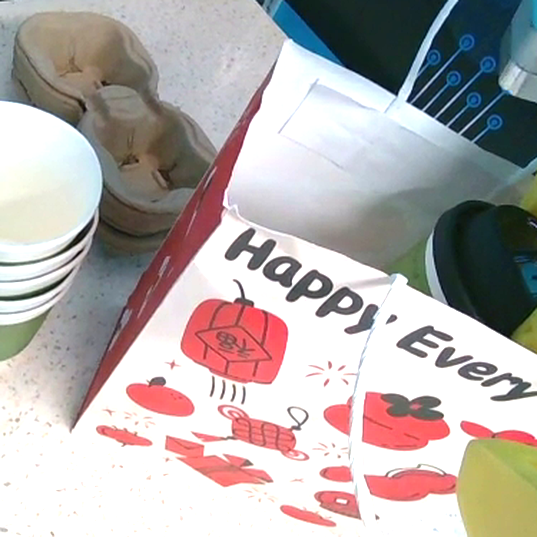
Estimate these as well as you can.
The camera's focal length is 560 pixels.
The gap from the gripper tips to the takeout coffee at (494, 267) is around 181 mm.
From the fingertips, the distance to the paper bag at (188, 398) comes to 203 mm.
